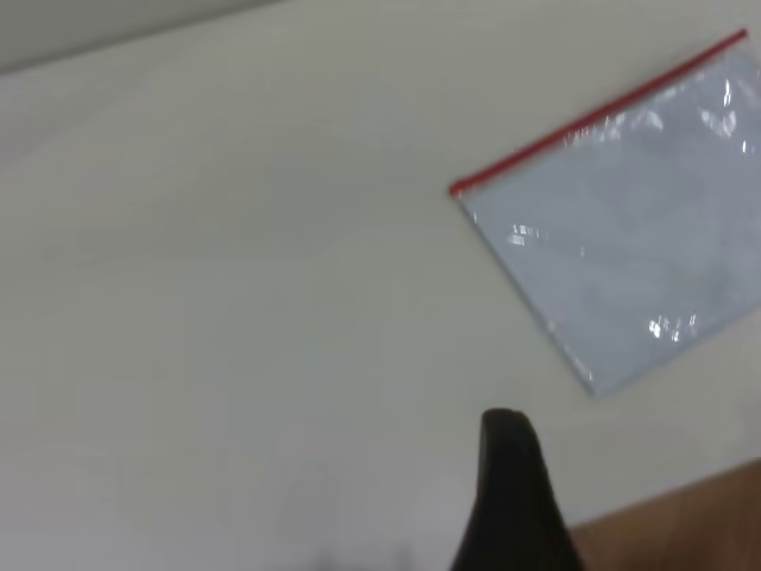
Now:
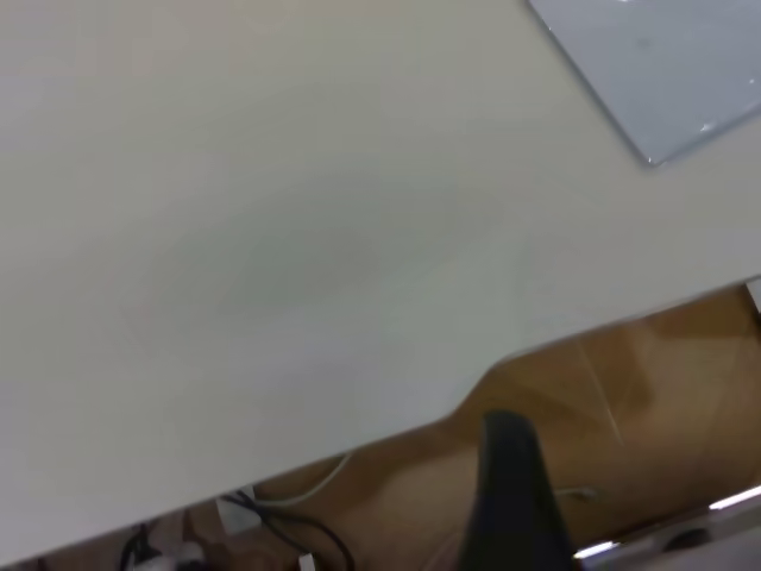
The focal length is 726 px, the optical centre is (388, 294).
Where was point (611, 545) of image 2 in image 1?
out of view
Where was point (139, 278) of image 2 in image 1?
[188, 504]
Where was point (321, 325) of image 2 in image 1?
[335, 540]
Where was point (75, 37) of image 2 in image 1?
[131, 294]
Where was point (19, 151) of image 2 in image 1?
[88, 395]
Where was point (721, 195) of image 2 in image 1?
[649, 420]
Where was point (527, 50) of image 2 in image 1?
[493, 298]
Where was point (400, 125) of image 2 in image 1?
[394, 363]
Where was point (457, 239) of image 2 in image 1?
[442, 461]
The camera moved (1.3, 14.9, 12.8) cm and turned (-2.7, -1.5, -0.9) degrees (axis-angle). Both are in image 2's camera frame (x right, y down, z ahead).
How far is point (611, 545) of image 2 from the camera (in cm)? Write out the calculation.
Match in image 1: out of view, so can't triangulate
Estimated depth ≈ 123.2 cm
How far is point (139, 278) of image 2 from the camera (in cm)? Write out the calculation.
Match in image 1: (188, 504)
Lens distortion: small
Without the rotation = (188, 504) rotated by (2.7, 1.5, 0.9) degrees = (208, 463)
Parallax in y = 463 - 278 = 185 px
Pixels from centre = 463 - 294 = 169 px
Depth = (focal length * move down - pixels from centre * move ahead) / parallax = (726 * 14.9 - 169 * 12.8) / 185 = (10817.4 - 2163.2) / 185 = 8654.2 / 185 = 46.8 cm
